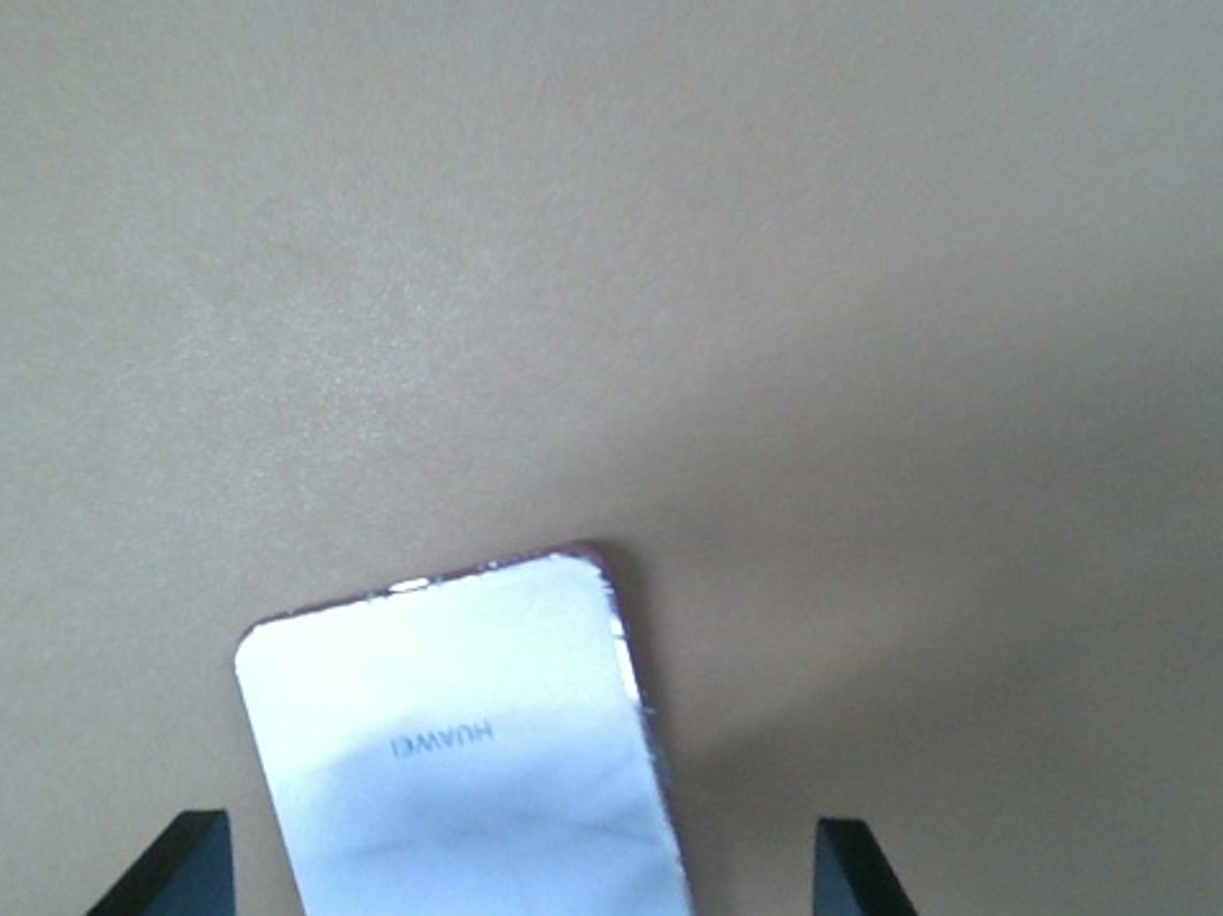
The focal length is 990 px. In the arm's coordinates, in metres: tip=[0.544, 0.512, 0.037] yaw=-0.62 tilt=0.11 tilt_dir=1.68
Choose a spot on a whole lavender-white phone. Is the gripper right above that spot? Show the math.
Whole lavender-white phone: at (469, 789)
Going straight down, the gripper lands at: (550, 787)
Gap right in the picture ≈ -0.016 m
Gap up in the picture ≈ 0.000 m
Picture right, in the arm's axes = (cos(yaw), sin(yaw)) = (cos(-0.62), sin(-0.62)) = (0.814, -0.581)
Picture up, in the arm's axes = (-sin(yaw), cos(yaw)) = (0.581, 0.814)
Move = gap right × picture right + gap up × picture up = -0.016 × (0.814, -0.581) + 0.000 × (0.581, 0.814) = (-0.013, 0.009) m
Goal = tip + move = (0.544, 0.512) + (-0.013, 0.009) = (0.531, 0.521) m
Length of the move = √((-0.013)² + 0.009²) = 0.016 m
Lined up (within 0.02 m)? 0.016 < 0.02, so yes
